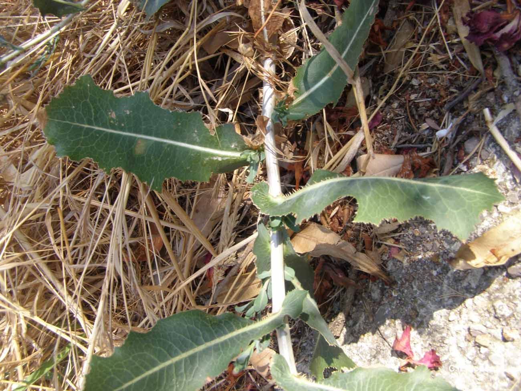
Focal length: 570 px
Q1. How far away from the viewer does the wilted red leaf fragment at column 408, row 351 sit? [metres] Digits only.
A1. 0.272

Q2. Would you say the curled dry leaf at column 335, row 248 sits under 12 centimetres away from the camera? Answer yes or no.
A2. no

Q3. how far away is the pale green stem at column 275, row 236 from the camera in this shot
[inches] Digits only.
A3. 10.8

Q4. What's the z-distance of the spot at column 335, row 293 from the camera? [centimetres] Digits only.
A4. 30.3

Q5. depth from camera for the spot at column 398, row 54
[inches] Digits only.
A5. 11.8

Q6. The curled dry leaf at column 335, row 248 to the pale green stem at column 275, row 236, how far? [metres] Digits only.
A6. 0.037

